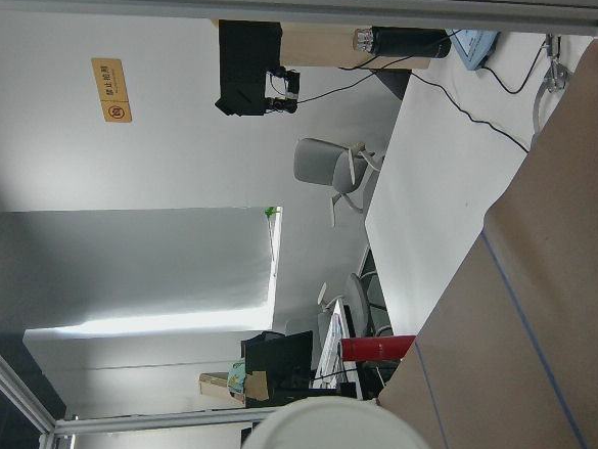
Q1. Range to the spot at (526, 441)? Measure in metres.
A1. 0.702 metres.

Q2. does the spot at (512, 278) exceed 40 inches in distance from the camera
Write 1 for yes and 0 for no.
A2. 0

